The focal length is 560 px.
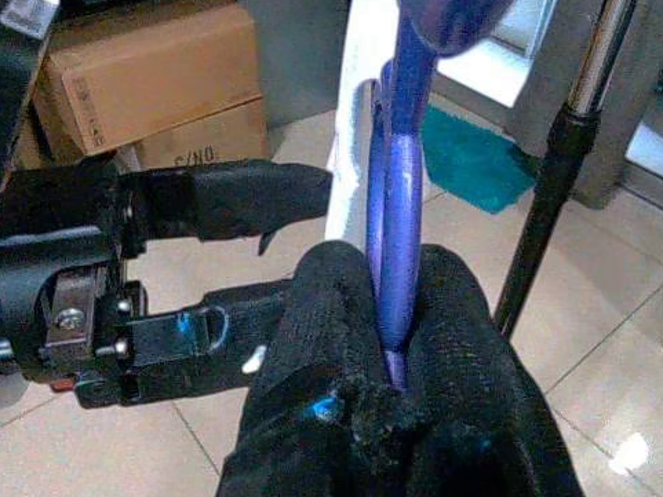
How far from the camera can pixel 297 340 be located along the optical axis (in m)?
0.068

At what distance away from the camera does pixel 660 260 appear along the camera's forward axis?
4.039 feet

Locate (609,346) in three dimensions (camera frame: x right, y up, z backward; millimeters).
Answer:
(543, -191, -1086)

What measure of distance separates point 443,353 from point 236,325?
0.074m

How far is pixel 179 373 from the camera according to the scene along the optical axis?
13.7cm

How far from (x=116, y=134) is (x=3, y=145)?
1203mm

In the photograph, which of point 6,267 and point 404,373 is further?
point 6,267

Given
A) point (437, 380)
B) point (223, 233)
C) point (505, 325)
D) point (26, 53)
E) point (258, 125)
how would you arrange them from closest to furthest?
point (437, 380), point (26, 53), point (223, 233), point (505, 325), point (258, 125)

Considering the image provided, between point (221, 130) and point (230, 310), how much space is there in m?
1.266

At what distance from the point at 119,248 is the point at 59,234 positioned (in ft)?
0.052

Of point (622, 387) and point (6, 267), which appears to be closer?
point (6, 267)

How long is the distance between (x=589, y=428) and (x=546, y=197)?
0.694 meters

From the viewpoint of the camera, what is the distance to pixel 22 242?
13.5 cm

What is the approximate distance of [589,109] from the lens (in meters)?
0.409

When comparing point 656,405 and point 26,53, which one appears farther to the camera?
point 656,405

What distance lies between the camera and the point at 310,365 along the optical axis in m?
0.064

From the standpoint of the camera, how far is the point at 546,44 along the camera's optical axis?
119.9cm

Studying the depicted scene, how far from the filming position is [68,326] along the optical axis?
0.425 ft

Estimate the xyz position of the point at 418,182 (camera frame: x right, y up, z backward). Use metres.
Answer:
(0.012, 0.009, -0.078)

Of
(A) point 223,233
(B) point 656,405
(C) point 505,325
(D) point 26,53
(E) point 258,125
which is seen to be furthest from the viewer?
(E) point 258,125

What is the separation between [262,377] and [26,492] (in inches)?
41.47

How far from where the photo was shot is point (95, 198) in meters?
0.152

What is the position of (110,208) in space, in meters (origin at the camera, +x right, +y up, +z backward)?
(-0.059, 0.011, -0.150)
